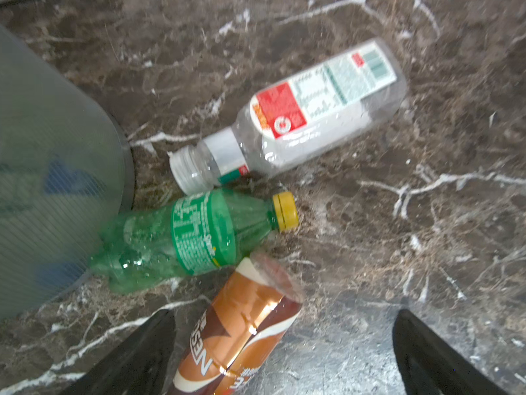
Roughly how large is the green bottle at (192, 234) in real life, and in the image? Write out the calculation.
Real size ≈ 15.9 cm
Edge pixels: (89, 263), (295, 207)
Size in the image = √((295 - 89)² + (263 - 207)²) = 213 px
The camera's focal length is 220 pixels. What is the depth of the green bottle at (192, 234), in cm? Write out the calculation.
Distance from the camera = focal length · real size / size in the image = 220 · 15.9 / 213 = 16.4 cm
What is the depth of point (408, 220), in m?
0.218
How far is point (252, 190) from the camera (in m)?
0.227
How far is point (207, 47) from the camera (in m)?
0.253
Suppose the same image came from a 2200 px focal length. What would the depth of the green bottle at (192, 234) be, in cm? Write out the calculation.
Distance from the camera = focal length · real size / size in the image = 2200 · 15.9 / 213 = 164.2 cm
